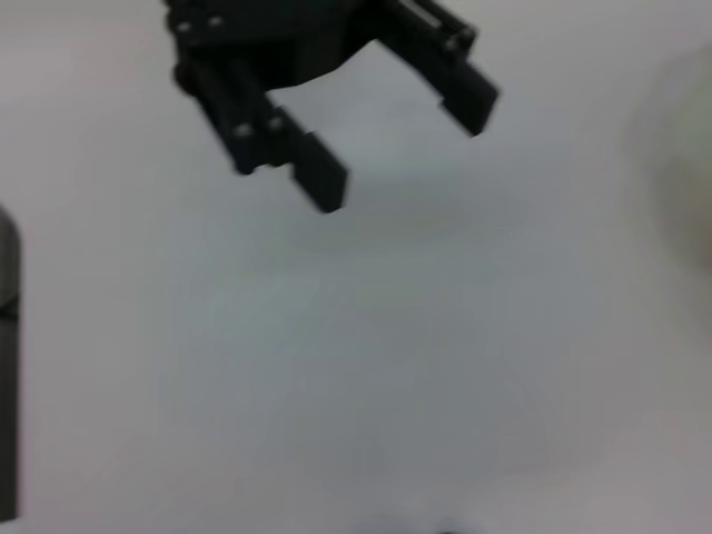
* **the point at x=135, y=231 distance to camera:** 14.3 inches
* **nearer the camera, the point at x=352, y=209 or the point at x=72, y=78:** the point at x=352, y=209
* **depth reading for the point at x=365, y=388:** 12.2 inches
